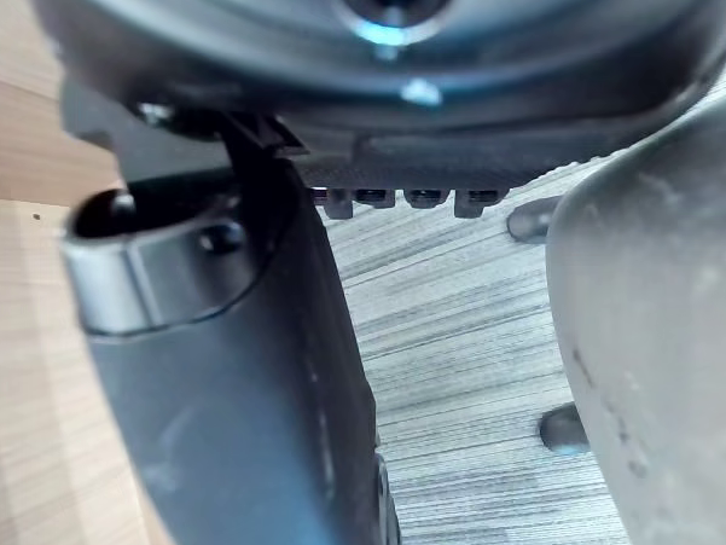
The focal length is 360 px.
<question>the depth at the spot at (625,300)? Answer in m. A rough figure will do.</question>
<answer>Depth: 0.06 m.</answer>
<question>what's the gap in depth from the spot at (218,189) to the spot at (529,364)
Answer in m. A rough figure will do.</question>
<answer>0.54 m, approximately.</answer>
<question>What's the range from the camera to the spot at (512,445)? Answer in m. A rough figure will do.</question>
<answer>Roughly 0.60 m from the viewpoint.</answer>
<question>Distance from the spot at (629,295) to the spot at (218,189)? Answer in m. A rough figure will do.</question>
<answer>Best guess: 0.07 m.</answer>
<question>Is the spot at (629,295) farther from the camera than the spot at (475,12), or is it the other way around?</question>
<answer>It would be the spot at (629,295).</answer>
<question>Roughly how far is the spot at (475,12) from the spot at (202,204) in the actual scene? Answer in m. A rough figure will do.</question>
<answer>About 0.04 m.</answer>
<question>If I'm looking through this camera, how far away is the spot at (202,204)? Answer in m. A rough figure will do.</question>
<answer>Estimated at 0.04 m.</answer>
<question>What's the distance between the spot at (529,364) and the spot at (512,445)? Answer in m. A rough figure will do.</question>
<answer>Looks like 0.14 m.</answer>
